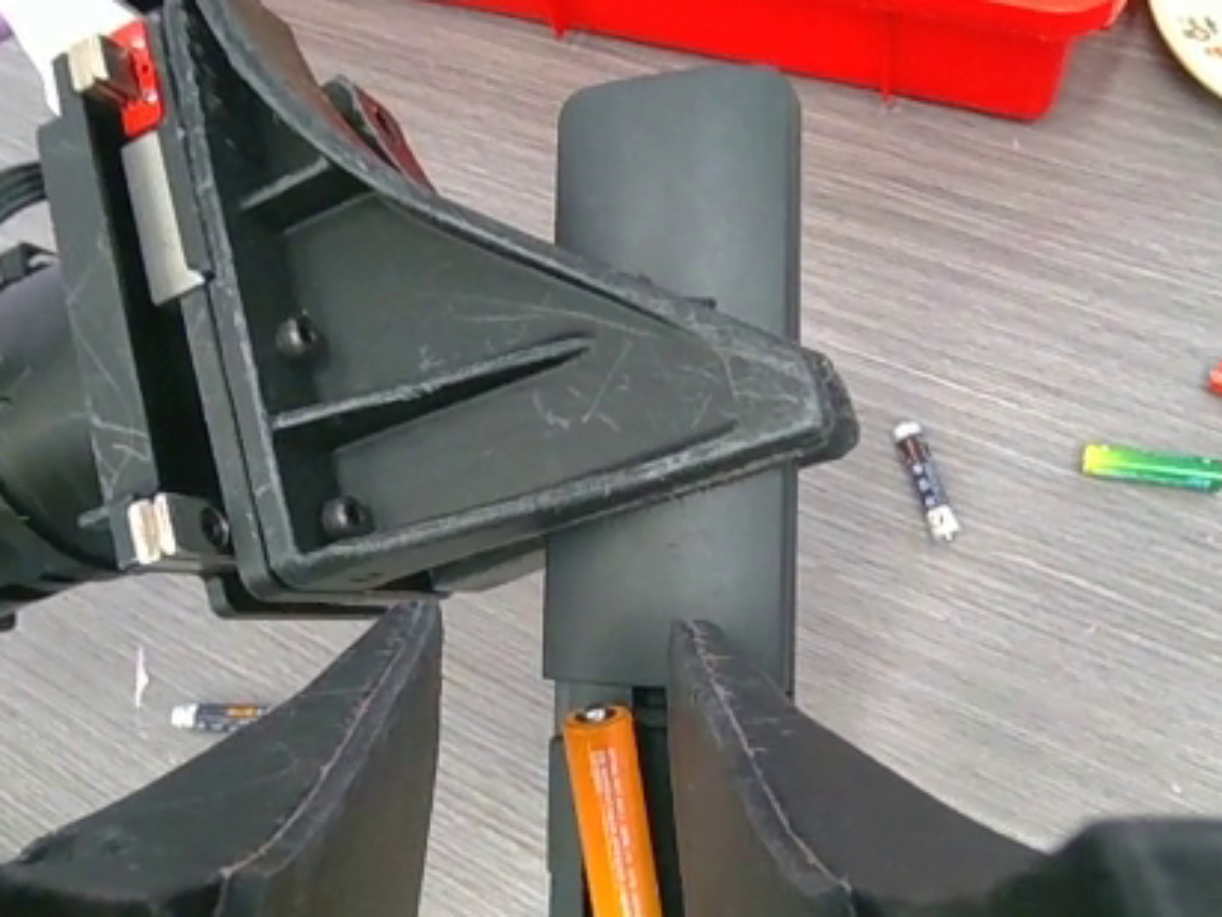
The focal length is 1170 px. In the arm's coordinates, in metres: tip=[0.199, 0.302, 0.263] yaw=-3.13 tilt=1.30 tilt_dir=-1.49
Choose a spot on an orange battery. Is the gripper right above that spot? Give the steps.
Orange battery: pixel (618, 844)
Going straight down, the gripper lands at: (600, 699)
Offset right in the image ≈ 0.002 m
Offset up in the image ≈ -0.021 m
Image right, in the arm's axes = (cos(yaw), sin(yaw)) = (cos(-3.13), sin(-3.13)) = (-1.000, -0.012)
Image up, in the arm's axes = (-sin(yaw), cos(yaw)) = (0.012, -1.000)
Move = offset right × image right + offset up × image up = 0.002 × (-1.000, -0.012) + (-0.021) × (0.012, -1.000) = (-0.002, 0.021) m
Target = tip + move = (0.199, 0.302) + (-0.002, 0.021) = (0.197, 0.323) m
Distance to move = √((-0.002)² + 0.021²) = 0.021 m
Lined up (within 0.02 m)? 0.021 ≥ 0.02, so no
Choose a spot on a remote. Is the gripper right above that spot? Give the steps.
Remote: pixel (677, 238)
Going straight down, the gripper lands at: (600, 699)
Offset right in the image ≈ 0.019 m
Offset up in the image ≈ 0.064 m
Image right, in the arm's axes = (cos(yaw), sin(yaw)) = (cos(-3.13), sin(-3.13)) = (-1.000, -0.012)
Image up, in the arm's axes = (-sin(yaw), cos(yaw)) = (0.012, -1.000)
Move = offset right × image right + offset up × image up = 0.019 × (-1.000, -0.012) + 0.064 × (0.012, -1.000) = (-0.018, -0.064) m
Target = tip + move = (0.199, 0.302) + (-0.018, -0.064) = (0.181, 0.238) m
Distance to move = √((-0.018)² + (-0.064)²) = 0.066 m
Lined up (within 0.02 m)? 0.066 ≥ 0.02, so no
